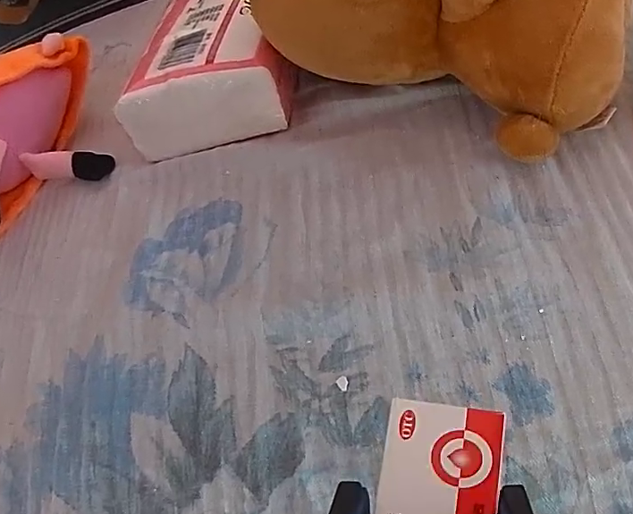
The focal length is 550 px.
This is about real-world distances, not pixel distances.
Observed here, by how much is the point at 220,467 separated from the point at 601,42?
0.221 m

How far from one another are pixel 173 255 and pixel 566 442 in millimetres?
194

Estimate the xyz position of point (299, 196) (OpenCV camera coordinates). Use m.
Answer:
(-0.008, -0.029, 0.259)

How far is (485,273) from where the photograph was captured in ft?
0.688

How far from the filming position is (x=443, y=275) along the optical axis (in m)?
0.215

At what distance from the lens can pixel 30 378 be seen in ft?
0.819

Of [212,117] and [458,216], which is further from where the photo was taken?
[212,117]

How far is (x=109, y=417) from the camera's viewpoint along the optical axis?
0.223 metres

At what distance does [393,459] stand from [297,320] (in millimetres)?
118

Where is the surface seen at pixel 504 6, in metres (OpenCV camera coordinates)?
(0.068, -0.102, 0.192)

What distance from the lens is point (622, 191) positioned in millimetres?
217

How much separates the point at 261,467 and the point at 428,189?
0.452 ft

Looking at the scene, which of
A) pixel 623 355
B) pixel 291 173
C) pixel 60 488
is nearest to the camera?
pixel 623 355

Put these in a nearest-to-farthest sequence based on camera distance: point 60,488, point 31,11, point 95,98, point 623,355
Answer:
1. point 623,355
2. point 60,488
3. point 95,98
4. point 31,11

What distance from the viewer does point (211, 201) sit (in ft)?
0.904

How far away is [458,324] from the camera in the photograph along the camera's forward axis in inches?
7.93

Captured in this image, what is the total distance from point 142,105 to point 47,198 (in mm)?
108

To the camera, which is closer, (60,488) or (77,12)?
(60,488)

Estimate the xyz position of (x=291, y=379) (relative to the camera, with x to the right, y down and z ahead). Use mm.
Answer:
(-10, 46, 208)

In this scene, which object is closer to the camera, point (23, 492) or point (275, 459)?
point (275, 459)

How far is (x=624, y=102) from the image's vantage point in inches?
9.76

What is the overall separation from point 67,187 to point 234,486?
0.756 feet

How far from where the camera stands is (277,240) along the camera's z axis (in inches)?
9.78
